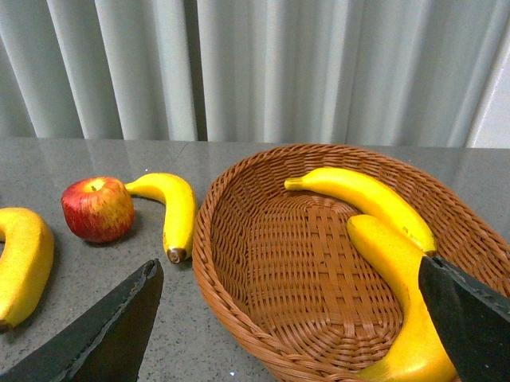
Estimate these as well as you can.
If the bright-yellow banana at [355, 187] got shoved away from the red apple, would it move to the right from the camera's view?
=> yes
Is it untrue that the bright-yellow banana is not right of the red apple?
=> yes
